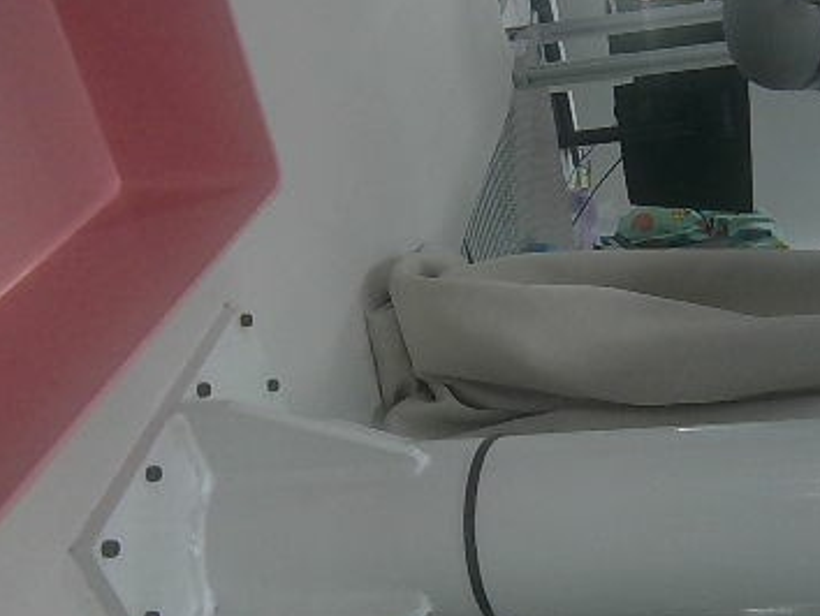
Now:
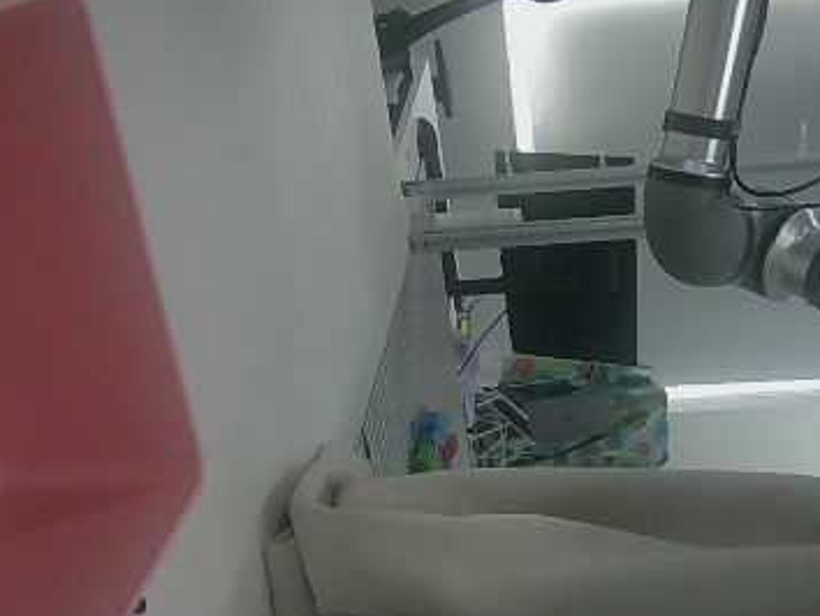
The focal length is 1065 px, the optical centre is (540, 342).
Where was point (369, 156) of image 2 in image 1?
out of view
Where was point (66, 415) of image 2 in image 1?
[168, 129]
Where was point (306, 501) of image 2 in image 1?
[403, 277]
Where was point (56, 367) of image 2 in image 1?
[157, 85]
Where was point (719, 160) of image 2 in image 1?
out of view
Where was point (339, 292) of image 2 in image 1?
[437, 110]
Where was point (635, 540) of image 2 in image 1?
[699, 309]
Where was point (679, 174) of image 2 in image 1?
out of view
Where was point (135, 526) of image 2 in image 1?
[224, 211]
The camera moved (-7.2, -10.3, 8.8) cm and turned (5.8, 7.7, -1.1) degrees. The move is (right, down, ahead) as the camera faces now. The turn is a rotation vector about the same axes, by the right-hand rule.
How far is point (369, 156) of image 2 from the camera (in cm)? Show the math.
Same point in image 1: out of view, so can't triangulate
Estimated depth ≈ 146.1 cm
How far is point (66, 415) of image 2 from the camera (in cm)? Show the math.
Same point in image 1: (168, 129)
Lens distortion: small
Corrected for the turn = (168, 129) rotated by (-5.8, -7.7, 1.1) degrees = (9, 222)
Parallax in y = 222 - 415 = -193 px
Pixels from centre = 222 - 342 = -120 px
Depth = (focal length × move down - pixels from centre × move ahead) / parallax = (1065 × (-10.3) - (-120) × 8.8) / (-193) = (-10969.5 - (-1056)) / (-193) = -9913.5 / (-193) = 51.4 cm
